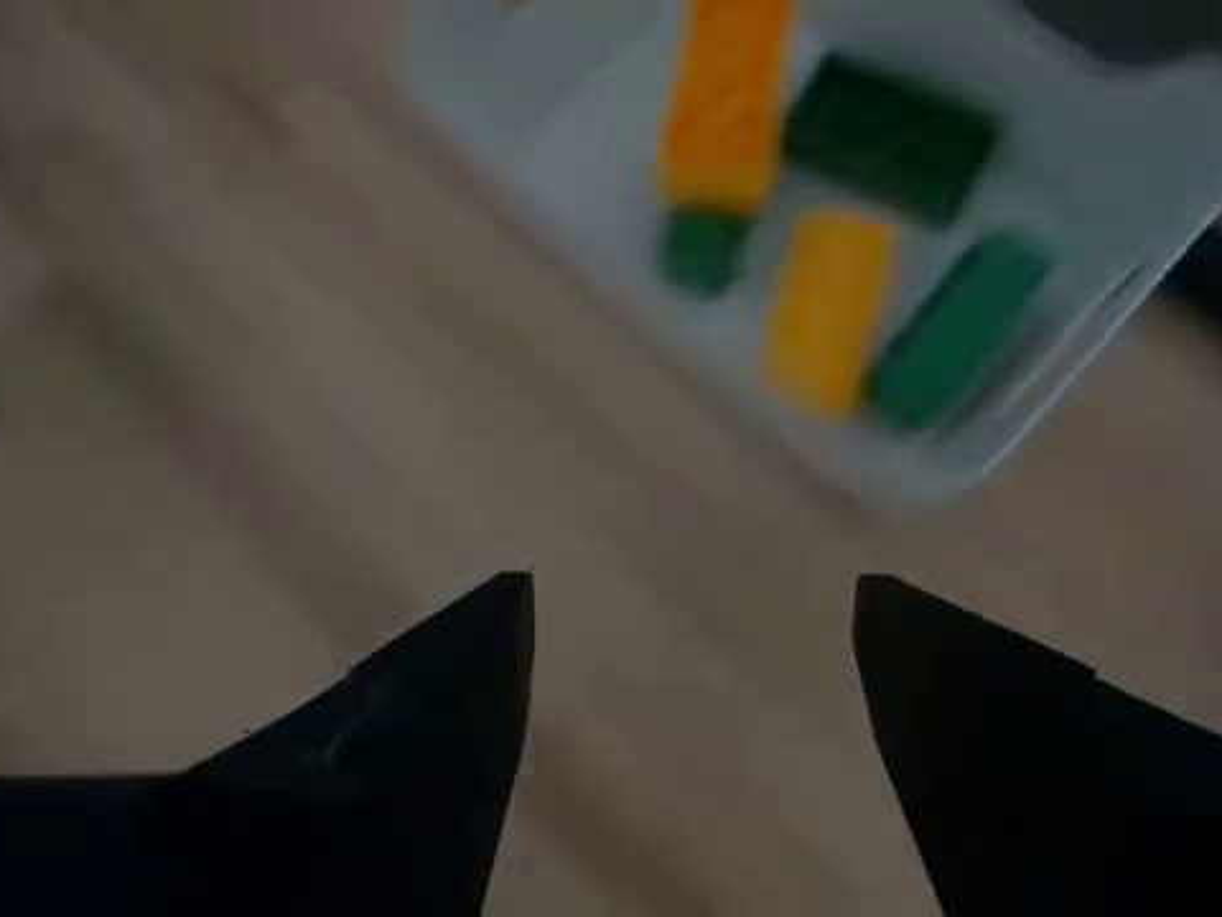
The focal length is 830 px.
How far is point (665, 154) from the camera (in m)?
0.242
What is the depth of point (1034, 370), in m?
0.230
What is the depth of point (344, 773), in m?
0.057
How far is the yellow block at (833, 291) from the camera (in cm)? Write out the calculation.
Actual size ≈ 6.1 cm
Edge pixels: (801, 404), (857, 211)
Size in pixels = √((857 - 801)² + (404 - 211)²) = 201 px
Distance from the camera = focal length · actual size / size in pixels = 830 · 6.1 / 201 = 25.2 cm
